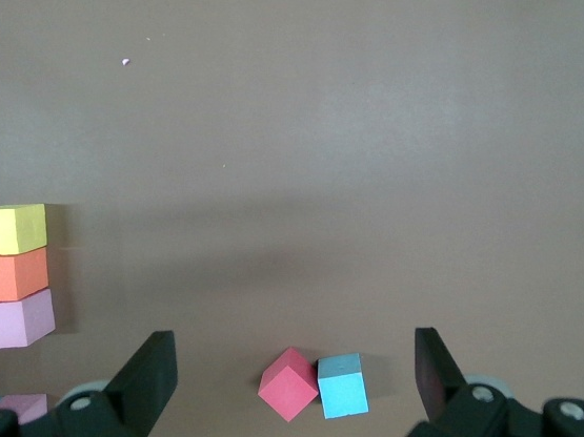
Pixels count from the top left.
Range to the orange block at (x=13, y=276)? Answer in inches. No need to be exact.
Answer:
~21in
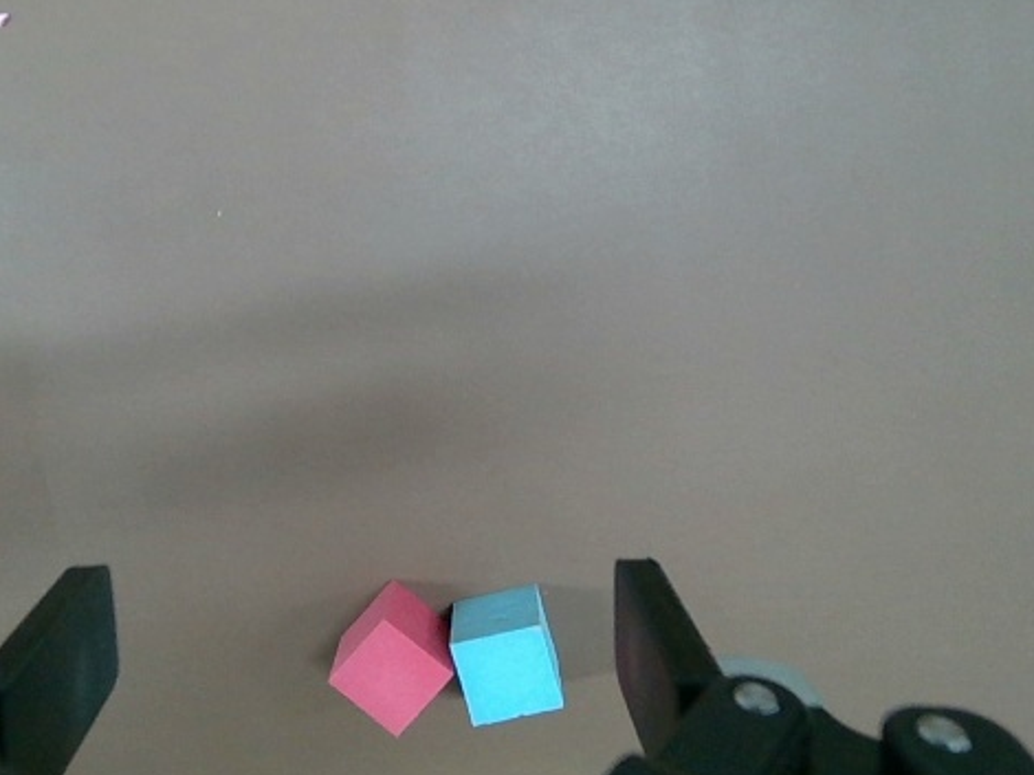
Range to the stray blue block at (x=502, y=646)? Answer in inches. No need to be exact.
Answer:
~22in
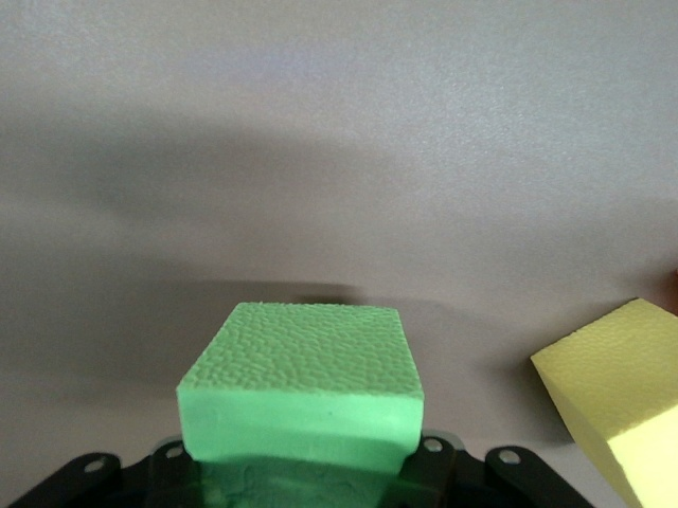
Range to the pebbly green block at (x=311, y=383)? Answer in inches. No need to be exact.
Answer:
~4in
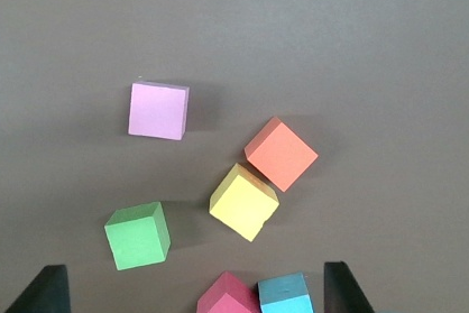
Range to the green block at (x=137, y=231)? Answer in inches. No need to be exact.
Answer:
~20in
